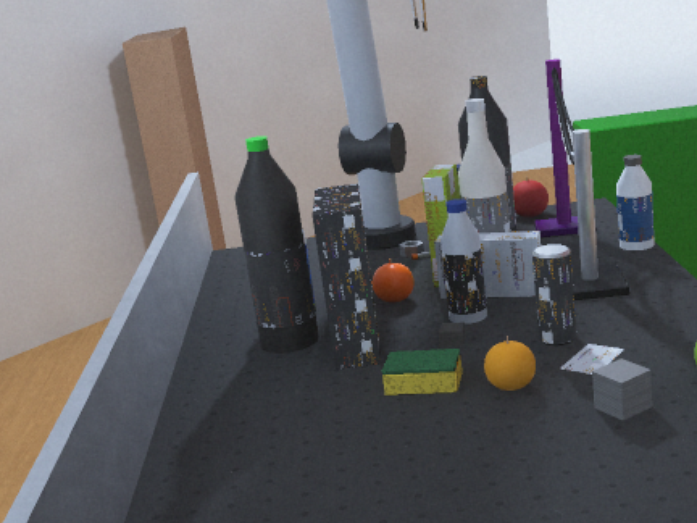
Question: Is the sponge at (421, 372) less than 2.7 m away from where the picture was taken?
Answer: Yes.

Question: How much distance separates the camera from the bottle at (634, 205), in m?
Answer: 1.71 m.

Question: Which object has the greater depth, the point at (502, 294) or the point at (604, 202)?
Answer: The point at (604, 202).

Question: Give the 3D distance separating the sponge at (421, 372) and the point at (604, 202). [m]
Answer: 0.89 m.

